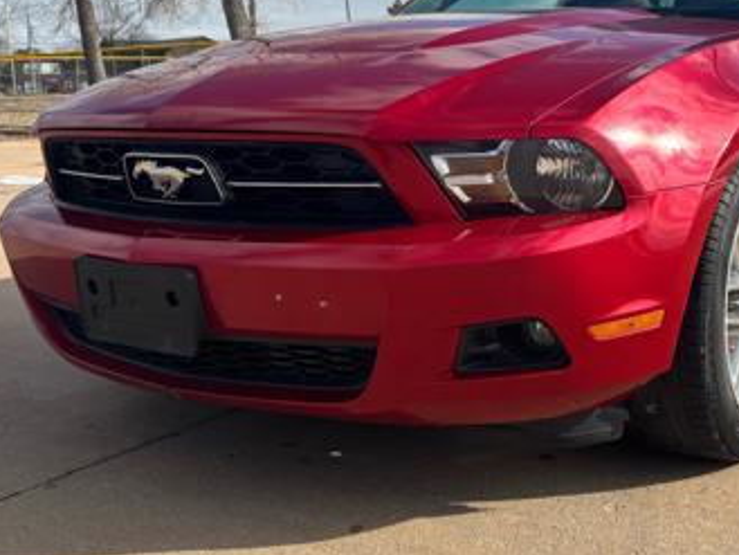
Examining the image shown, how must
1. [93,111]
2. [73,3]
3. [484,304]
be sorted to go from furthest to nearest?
[73,3]
[93,111]
[484,304]

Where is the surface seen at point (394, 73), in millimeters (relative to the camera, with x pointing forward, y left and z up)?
(2441, -55, 451)

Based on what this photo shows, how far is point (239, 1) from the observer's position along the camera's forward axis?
20.1 m

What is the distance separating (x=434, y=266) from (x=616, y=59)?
68 cm

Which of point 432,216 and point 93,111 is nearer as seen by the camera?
point 432,216

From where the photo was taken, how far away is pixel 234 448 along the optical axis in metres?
3.00

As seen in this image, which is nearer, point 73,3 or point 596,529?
point 596,529

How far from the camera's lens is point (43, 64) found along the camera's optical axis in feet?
145

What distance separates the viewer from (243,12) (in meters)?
20.3

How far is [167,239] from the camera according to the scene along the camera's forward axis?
2470 millimetres

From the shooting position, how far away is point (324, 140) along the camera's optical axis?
7.49ft

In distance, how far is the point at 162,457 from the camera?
9.70 ft

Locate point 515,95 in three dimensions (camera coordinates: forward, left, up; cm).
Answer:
(226, -30, 38)

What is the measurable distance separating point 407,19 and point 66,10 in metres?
22.6

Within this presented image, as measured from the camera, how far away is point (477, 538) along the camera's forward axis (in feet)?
7.81

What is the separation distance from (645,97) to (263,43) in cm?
124

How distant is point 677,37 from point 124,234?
1.41m

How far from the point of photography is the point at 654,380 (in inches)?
96.3

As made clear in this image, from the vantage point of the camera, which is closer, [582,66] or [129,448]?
[582,66]

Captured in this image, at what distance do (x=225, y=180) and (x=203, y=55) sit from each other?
2.88 ft

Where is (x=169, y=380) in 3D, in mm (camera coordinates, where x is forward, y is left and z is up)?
(2614, 451, -233)

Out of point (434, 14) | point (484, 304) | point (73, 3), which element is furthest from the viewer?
point (73, 3)

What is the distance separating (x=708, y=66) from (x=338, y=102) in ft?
2.88
